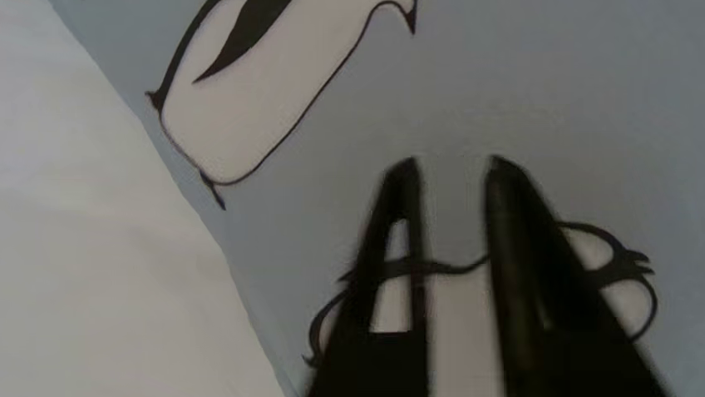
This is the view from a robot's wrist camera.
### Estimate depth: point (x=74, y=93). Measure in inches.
16.4 inches.

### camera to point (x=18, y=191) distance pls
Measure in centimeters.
Approximately 41.0 centimeters.

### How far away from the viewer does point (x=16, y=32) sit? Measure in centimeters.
About 44.5 centimeters.

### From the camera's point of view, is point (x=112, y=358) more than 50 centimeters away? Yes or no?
no

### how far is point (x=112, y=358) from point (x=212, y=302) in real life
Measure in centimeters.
They're about 7.5 centimeters apart.

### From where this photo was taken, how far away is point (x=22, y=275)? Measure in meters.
Roughly 0.392 meters.

